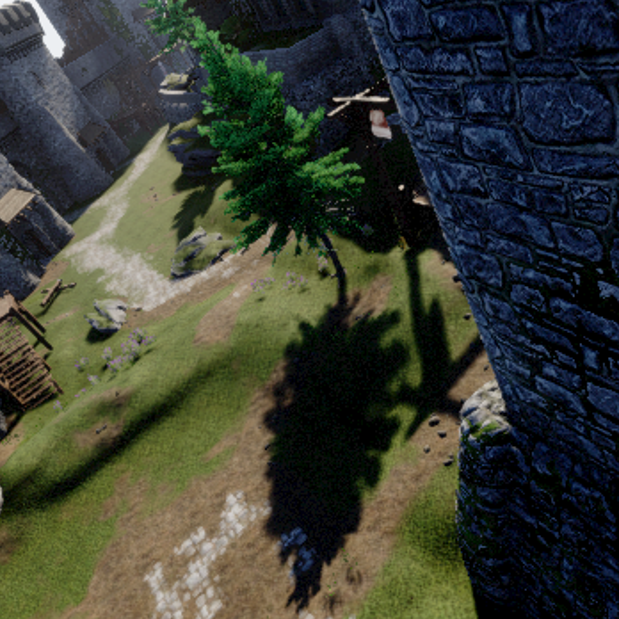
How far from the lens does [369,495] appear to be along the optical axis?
15982mm

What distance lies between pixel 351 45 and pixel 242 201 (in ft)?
64.5

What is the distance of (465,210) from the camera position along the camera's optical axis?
6.32m

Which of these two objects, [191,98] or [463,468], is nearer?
[463,468]

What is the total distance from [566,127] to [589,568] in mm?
7330

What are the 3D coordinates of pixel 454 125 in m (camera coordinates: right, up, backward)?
(1.46, 1.83, -5.54)

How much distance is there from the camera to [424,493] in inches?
588

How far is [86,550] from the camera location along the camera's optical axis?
2041cm

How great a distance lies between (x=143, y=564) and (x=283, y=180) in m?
14.3

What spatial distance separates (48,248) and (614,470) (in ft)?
165

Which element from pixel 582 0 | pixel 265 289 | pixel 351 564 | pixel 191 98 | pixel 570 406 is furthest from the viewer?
pixel 191 98

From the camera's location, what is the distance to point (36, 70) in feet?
194

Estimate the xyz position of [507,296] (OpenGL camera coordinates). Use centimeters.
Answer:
(243, 16, -669)

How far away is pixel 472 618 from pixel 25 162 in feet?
190

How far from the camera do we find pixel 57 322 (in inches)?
1476

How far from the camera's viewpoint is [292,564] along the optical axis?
50.7 ft

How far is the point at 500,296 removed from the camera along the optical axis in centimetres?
682

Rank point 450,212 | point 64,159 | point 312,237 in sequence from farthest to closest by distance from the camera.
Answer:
point 64,159 → point 312,237 → point 450,212

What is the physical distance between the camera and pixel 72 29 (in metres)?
79.4

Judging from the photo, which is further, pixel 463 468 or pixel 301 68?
pixel 301 68

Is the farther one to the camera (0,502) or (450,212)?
(0,502)

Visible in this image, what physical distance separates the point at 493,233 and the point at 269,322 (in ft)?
62.6

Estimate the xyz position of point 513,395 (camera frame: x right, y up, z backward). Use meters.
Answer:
(3.10, -1.31, -8.30)
